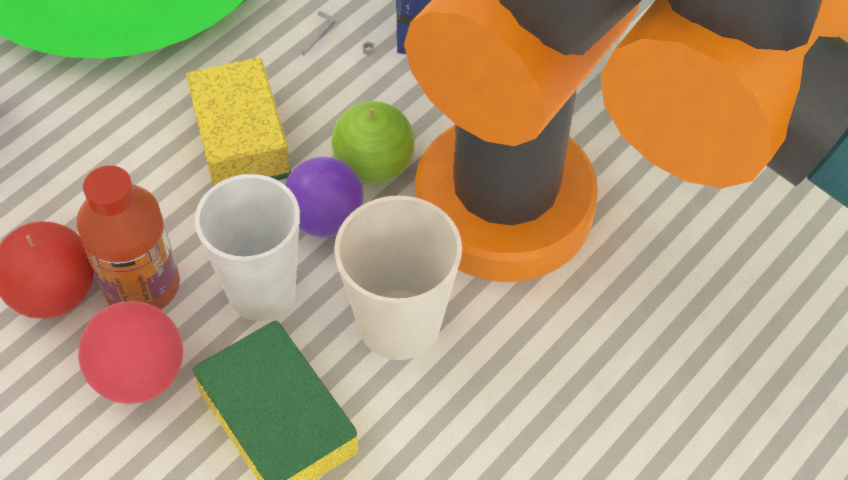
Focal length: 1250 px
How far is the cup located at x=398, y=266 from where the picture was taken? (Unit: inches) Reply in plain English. From the viewpoint of this photo, the cup located at x=398, y=266 is 33.7 inches away.
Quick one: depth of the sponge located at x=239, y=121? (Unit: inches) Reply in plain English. The distance between the lens and the sponge located at x=239, y=121 is 35.9 inches.
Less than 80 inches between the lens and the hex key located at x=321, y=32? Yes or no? Yes.
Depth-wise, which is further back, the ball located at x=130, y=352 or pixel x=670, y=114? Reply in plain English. Of the ball located at x=130, y=352 and pixel x=670, y=114, the more remote from the camera is the ball located at x=130, y=352.
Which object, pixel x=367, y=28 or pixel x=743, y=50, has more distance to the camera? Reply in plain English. In this photo, of pixel x=367, y=28 and pixel x=743, y=50, the more distant one is pixel x=367, y=28.
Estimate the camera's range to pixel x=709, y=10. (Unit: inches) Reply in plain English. In camera coordinates, pixel x=709, y=10 has a depth of 23.9 inches.
